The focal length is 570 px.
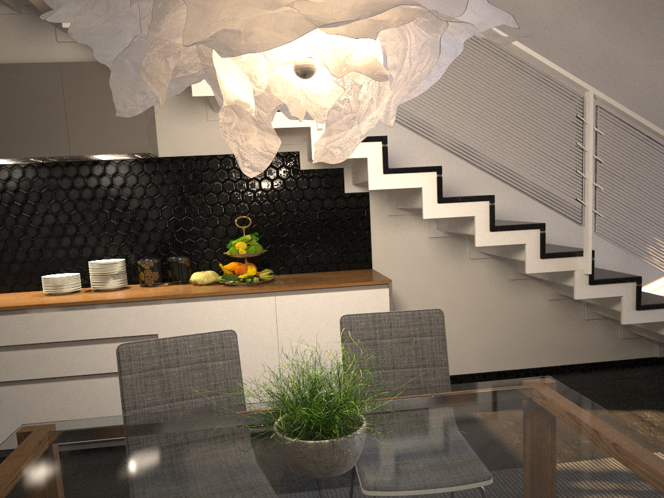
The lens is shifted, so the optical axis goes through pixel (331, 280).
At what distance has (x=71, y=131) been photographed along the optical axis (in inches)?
131

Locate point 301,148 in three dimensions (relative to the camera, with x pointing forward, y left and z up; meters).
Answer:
(3.85, 0.20, 0.88)

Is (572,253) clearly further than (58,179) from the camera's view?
No

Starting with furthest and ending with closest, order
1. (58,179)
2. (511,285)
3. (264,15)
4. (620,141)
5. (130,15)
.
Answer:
(511,285) > (58,179) > (620,141) > (130,15) > (264,15)

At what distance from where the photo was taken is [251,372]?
3.40m

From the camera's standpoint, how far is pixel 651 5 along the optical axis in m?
4.04

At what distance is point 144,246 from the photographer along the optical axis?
381 cm

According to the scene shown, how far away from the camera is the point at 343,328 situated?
230 centimetres

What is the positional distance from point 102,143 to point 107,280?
82 centimetres

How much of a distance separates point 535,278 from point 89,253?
123 inches

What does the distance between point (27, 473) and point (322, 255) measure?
8.73ft

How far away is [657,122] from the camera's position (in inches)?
164

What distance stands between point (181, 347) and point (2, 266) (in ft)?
7.52

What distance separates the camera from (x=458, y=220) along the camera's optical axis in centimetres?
358

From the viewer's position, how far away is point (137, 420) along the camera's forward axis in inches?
72.2

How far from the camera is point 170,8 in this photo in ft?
3.78

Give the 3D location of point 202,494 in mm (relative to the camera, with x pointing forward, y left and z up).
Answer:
(1341, 302, -500)

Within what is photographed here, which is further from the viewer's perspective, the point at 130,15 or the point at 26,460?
the point at 26,460

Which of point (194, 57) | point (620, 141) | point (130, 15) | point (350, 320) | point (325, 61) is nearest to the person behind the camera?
point (325, 61)

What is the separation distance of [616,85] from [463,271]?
1701 millimetres

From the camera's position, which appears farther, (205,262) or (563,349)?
(563,349)

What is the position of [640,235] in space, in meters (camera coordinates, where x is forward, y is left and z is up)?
(3.23, -1.74, 0.26)

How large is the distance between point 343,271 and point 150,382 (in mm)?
2106
